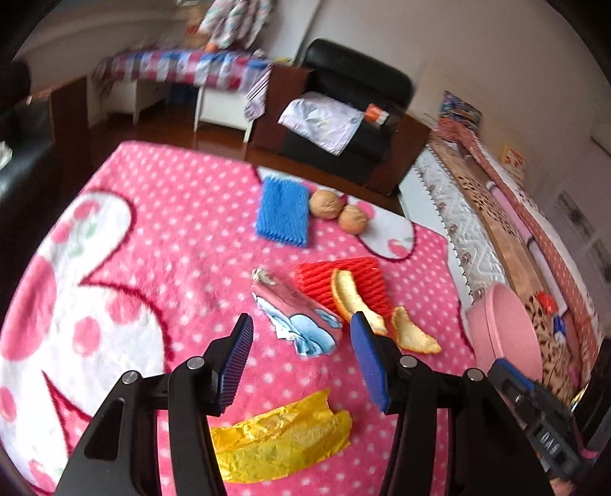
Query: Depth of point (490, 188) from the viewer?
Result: Approximately 34.3 in.
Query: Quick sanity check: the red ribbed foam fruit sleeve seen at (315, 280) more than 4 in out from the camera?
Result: Yes.
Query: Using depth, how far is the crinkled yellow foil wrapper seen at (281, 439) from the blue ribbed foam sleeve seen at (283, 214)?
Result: Approximately 8.1 in.
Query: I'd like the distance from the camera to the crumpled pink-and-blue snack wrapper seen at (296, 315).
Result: Approximately 6.2 in.
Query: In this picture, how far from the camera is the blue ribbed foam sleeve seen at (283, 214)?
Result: Approximately 9.6 in.
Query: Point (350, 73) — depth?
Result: Approximately 48.5 in.
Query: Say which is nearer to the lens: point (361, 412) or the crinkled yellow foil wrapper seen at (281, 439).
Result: The crinkled yellow foil wrapper seen at (281, 439).
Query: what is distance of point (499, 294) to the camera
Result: Approximately 12.3 in.
